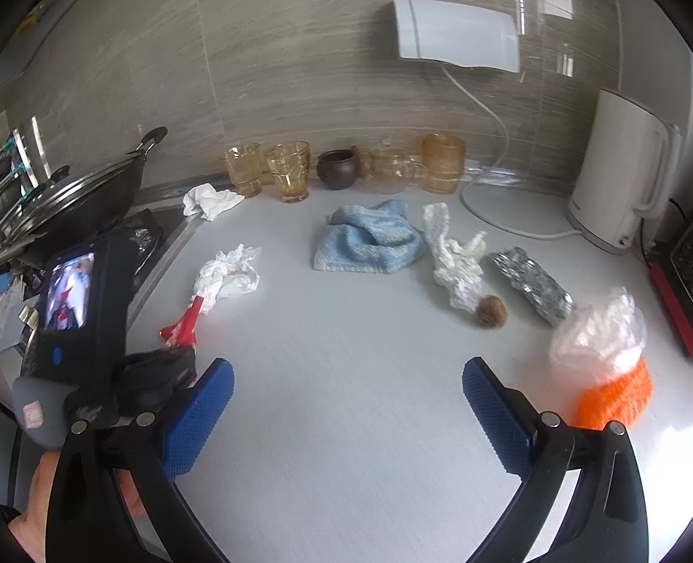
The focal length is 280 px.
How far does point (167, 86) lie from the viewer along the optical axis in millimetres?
362

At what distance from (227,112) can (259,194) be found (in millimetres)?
179

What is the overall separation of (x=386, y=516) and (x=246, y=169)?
1.680 feet

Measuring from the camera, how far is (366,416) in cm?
19.5

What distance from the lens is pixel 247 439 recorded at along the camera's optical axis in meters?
0.185

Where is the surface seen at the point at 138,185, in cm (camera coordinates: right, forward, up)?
(-35.2, 35.3, 16.4)

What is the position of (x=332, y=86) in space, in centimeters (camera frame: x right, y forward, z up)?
(-2.2, 37.5, 32.1)

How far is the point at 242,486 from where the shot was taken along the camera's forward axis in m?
0.156

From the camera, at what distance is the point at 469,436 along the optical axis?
17.2cm

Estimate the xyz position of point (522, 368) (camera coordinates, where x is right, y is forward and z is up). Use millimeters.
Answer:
(158, 204, -78)

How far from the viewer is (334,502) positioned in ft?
0.487

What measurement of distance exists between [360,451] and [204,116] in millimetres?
583

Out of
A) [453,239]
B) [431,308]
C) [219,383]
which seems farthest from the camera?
[453,239]

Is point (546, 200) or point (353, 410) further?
point (546, 200)

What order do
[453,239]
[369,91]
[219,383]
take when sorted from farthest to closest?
[369,91] > [453,239] > [219,383]

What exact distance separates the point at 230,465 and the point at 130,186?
1.363ft

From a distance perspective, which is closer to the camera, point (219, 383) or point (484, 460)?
point (219, 383)

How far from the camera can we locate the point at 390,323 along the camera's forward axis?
25.7cm

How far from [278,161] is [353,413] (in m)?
0.364

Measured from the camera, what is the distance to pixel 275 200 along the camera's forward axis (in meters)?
0.456

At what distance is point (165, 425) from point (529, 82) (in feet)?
1.900

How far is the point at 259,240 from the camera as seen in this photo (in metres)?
0.372
